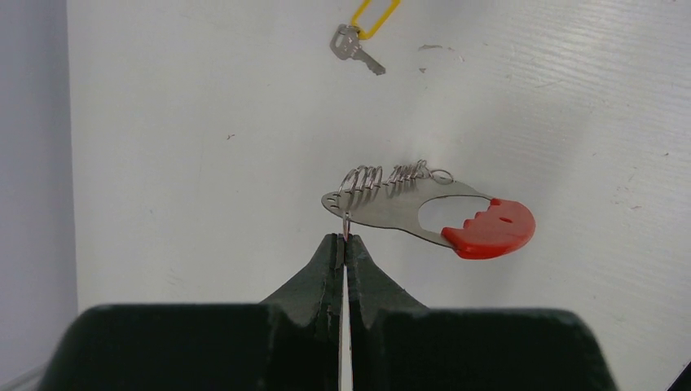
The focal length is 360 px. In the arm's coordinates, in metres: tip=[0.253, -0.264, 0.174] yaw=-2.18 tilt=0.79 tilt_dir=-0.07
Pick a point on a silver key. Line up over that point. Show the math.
Silver key: at (346, 50)
Where the gripper would land: (435, 186)
Error right in the picture ≈ -0.080 m
Error up in the picture ≈ 0.105 m
Picture right, in the arm's axes = (cos(yaw), sin(yaw)) = (cos(-2.18), sin(-2.18)) = (-0.572, -0.820)
Picture up, in the arm's axes = (-sin(yaw), cos(yaw)) = (0.820, -0.572)
Move = error right * picture right + error up * picture up = -0.080 * (-0.572, -0.820) + 0.105 * (0.820, -0.572) = (0.132, 0.006) m
Goal = tip + move = (0.253, -0.264) + (0.132, 0.006) = (0.385, -0.258) m
Distance to move = sqrt(0.132^2 + 0.006^2) = 0.132 m
Already lined up (within 0.02 m)? 0.132 >= 0.02, so no
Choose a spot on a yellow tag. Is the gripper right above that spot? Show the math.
Yellow tag: at (363, 34)
Where the gripper would land: (435, 186)
Error right in the picture ≈ -0.064 m
Error up in the picture ≈ 0.116 m
Picture right, in the arm's axes = (cos(yaw), sin(yaw)) = (cos(-2.18), sin(-2.18)) = (-0.572, -0.820)
Picture up, in the arm's axes = (-sin(yaw), cos(yaw)) = (0.820, -0.572)
Move = error right * picture right + error up * picture up = -0.064 * (-0.572, -0.820) + 0.116 * (0.820, -0.572) = (0.132, -0.014) m
Goal = tip + move = (0.253, -0.264) + (0.132, -0.014) = (0.385, -0.278) m
Distance to move = sqrt(0.132^2 + (-0.014)^2) = 0.133 m
Lined up (within 0.02 m)? 0.133 >= 0.02, so no
